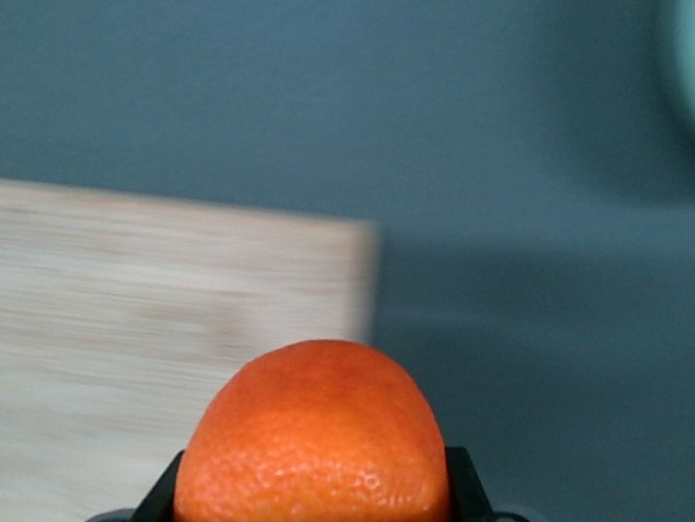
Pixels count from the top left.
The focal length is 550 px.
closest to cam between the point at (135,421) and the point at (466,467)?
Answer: the point at (466,467)
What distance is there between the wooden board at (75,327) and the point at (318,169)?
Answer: 132 mm
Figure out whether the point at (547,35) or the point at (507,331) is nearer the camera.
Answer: the point at (547,35)
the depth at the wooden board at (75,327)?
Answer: 248 mm
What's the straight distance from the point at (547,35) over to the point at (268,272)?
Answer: 149 mm
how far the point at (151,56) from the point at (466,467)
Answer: 198 mm
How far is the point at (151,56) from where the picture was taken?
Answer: 228 mm
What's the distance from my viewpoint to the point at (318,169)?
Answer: 236 mm
